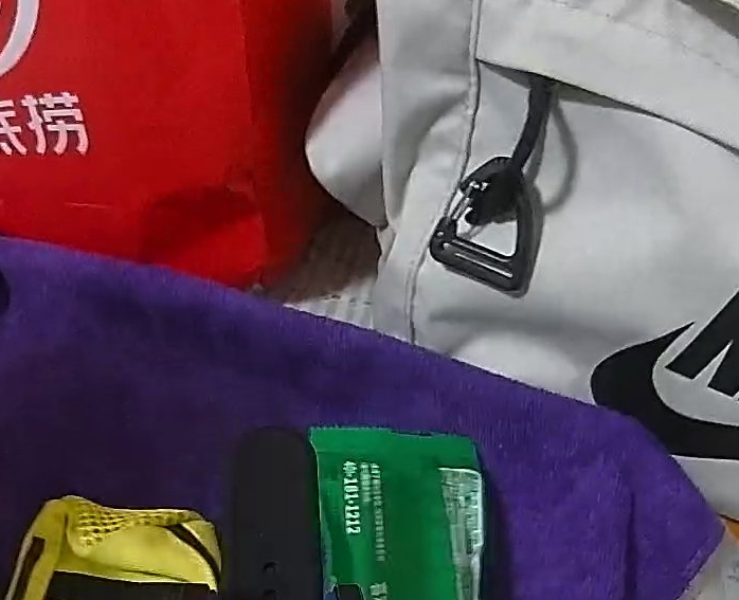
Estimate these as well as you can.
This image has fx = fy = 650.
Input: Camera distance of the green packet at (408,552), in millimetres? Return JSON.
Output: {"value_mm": 168}
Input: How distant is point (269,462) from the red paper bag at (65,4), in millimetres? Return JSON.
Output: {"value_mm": 178}
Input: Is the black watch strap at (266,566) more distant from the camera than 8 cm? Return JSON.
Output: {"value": true}
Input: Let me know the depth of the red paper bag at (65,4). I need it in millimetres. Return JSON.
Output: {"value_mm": 199}
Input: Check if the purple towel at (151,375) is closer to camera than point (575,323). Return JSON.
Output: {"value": false}
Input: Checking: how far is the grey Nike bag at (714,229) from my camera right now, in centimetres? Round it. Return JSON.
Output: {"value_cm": 17}
